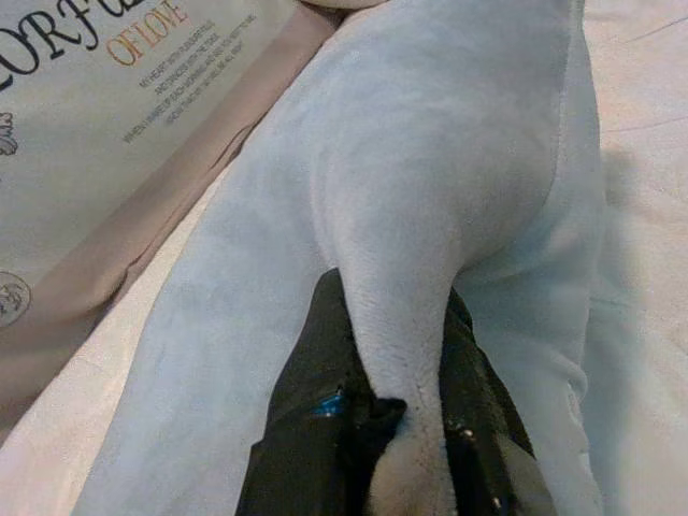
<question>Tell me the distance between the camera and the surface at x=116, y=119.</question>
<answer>24.0 inches.</answer>
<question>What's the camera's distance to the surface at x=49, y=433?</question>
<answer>16.2 inches.</answer>
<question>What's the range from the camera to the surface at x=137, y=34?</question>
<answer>25.5 inches.</answer>
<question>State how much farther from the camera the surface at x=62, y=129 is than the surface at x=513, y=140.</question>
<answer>17.6 inches.</answer>
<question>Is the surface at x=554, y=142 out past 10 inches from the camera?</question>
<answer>No.</answer>
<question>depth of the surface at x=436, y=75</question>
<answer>4.7 inches.</answer>
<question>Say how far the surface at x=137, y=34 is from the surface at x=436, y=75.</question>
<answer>26.9 inches.</answer>
